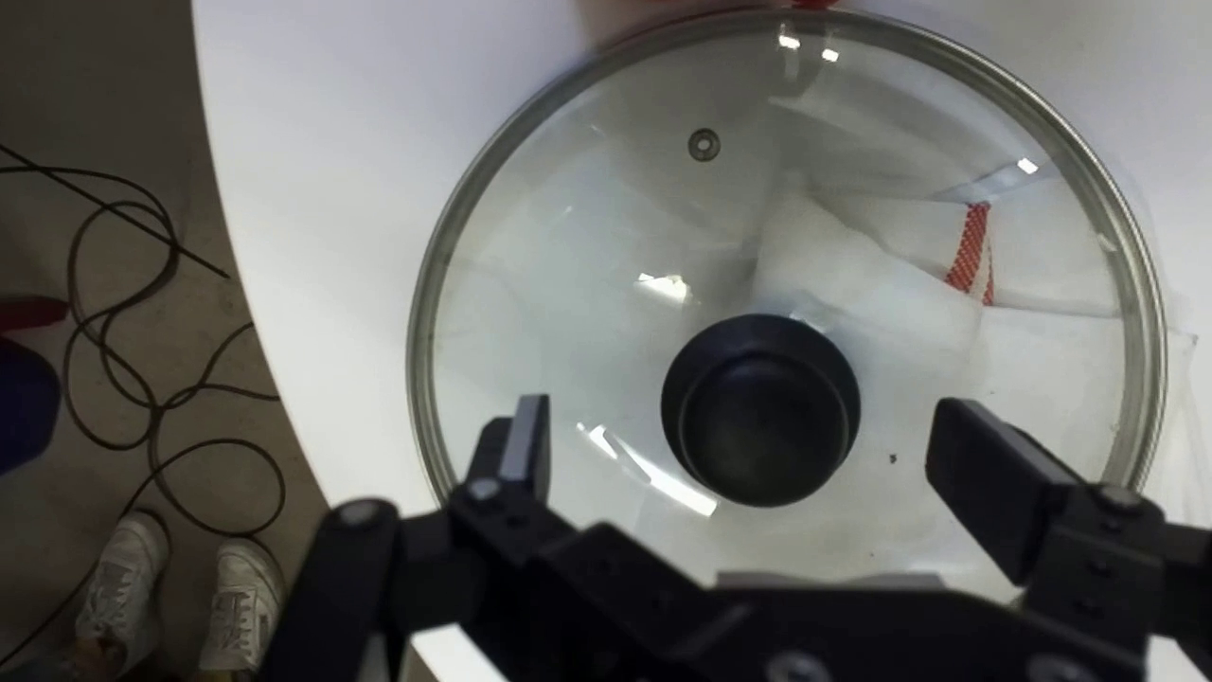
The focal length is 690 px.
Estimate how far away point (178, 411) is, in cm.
109.5
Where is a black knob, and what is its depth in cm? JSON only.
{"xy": [759, 394], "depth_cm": 19.6}
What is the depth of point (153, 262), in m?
1.053
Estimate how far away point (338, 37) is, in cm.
25.6
